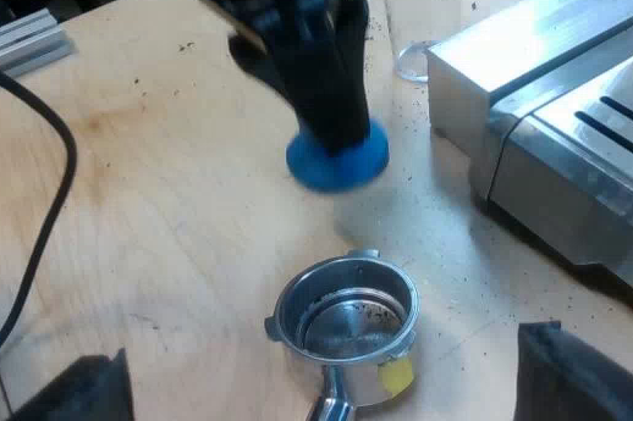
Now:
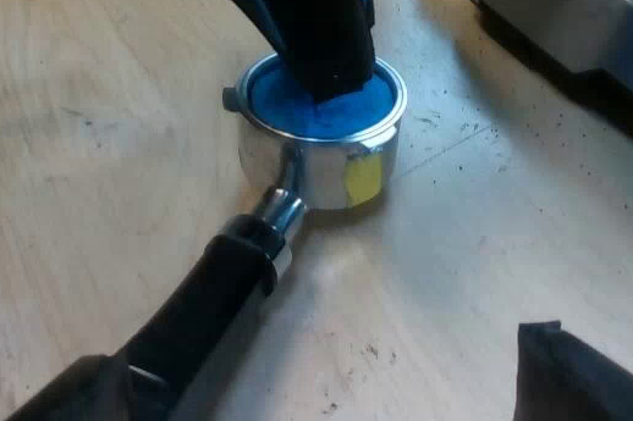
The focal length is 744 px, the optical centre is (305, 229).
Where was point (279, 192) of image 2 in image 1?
[327, 401]
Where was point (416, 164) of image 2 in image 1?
[444, 351]
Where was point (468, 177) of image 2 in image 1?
[493, 363]
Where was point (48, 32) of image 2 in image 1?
[115, 241]
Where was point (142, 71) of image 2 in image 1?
[198, 274]
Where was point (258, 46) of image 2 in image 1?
[297, 244]
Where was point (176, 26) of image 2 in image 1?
[225, 228]
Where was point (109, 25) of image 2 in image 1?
[167, 231]
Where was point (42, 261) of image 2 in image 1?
out of view
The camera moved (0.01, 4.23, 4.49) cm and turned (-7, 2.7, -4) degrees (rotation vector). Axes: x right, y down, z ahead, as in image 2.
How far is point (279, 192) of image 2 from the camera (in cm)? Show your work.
Match in image 1: (327, 401)
Lens distortion: small
With the camera's turn undone = (327, 401) rotated by (7, -2.7, 4) degrees = (283, 307)
Disparity in y = 307 − 192 = 115 px
Pixels from centre = 307 − 229 = 78 px
Depth = (focal length × move down − pixels from centre × move ahead) / disparity = (744 × 4.23 − 78 × 4.49) / 115 = (3147.12 − 350.22) / 115 = 2796.9 / 115 = 24.3 cm
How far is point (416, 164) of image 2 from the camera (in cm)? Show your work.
Match in image 1: (444, 351)
Lens distortion: small
With the camera's turn undone = (444, 351) rotated by (7, -2.7, 4) degrees = (401, 267)
Disparity in y = 267 − 164 = 103 px
Pixels from centre = 267 − 229 = 38 px
Depth = (focal length × move down − pixels from centre × move ahead) / disparity = (744 × 4.23 − 38 × 4.49) / 103 = (3147.12 − 170.62) / 103 = 2976.5 / 103 = 28.9 cm
